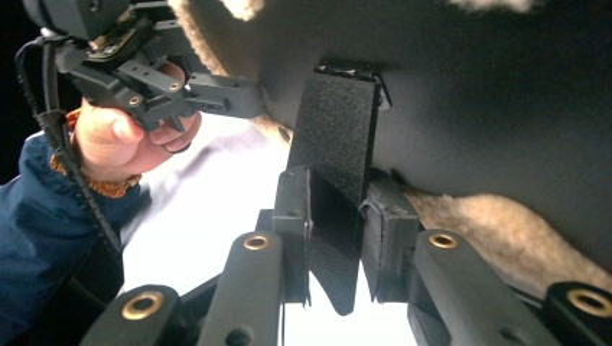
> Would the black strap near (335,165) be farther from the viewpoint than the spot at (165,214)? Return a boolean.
false
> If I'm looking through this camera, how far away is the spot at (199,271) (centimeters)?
approx. 21.6 cm
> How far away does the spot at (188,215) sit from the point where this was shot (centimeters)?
approx. 26.5 cm
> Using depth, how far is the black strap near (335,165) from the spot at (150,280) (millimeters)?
approx. 223 mm
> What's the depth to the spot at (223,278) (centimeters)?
approx. 5.8 cm
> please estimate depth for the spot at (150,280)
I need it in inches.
approx. 9.8 in
